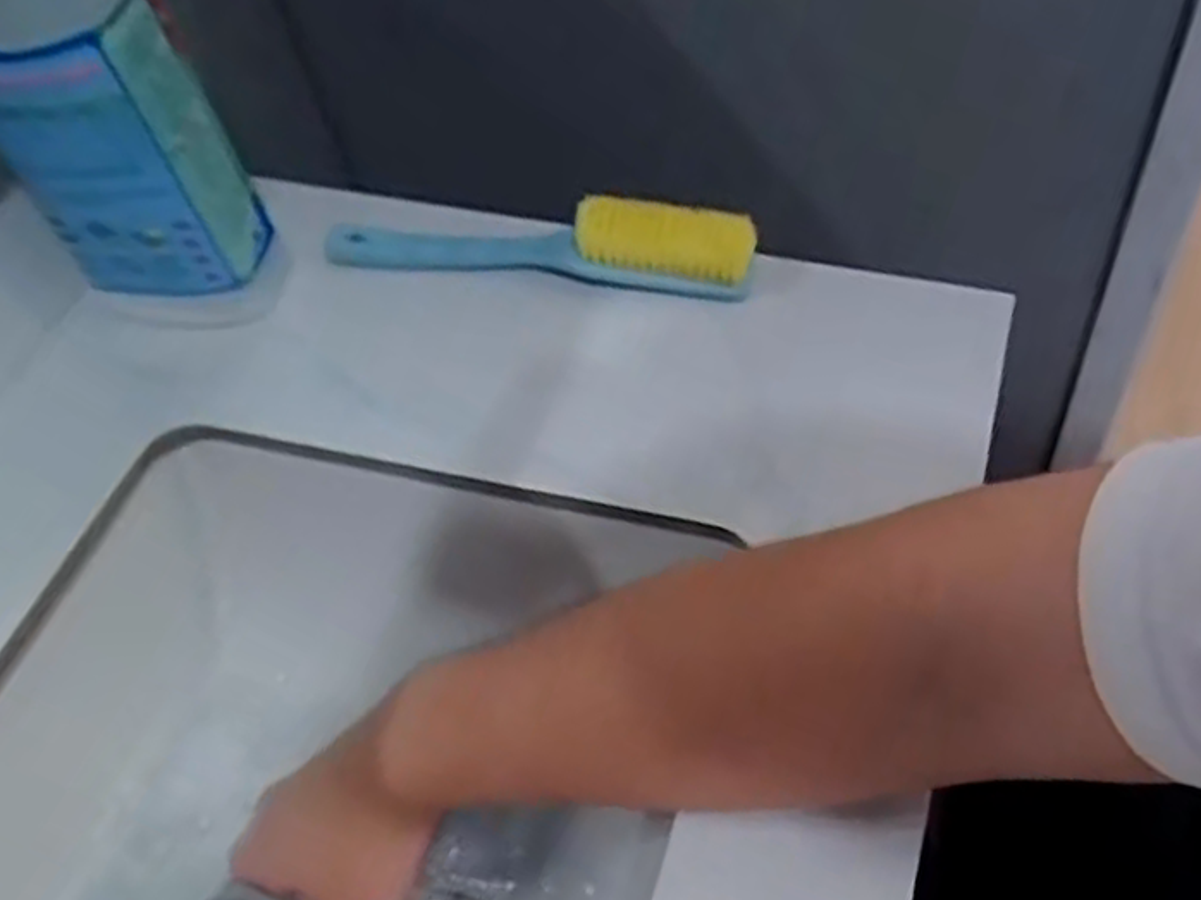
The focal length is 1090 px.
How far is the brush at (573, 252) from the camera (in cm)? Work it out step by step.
Opposite edges: (337, 227), (752, 260)
True size across the view: about 21.5 cm
Size in the image = sqrt((752 - 337)^2 + (260 - 227)^2) = 416 px
Distance from the camera = focal length * true size / size in the image = 1090 * 21.5 / 416 = 56.3 cm
